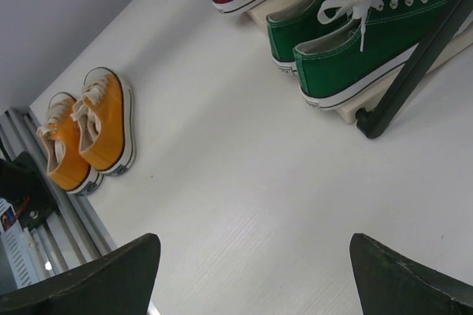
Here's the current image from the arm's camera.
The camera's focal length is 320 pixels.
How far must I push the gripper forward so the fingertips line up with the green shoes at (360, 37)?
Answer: Still 10.1 inches.
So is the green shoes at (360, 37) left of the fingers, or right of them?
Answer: Right, I think.
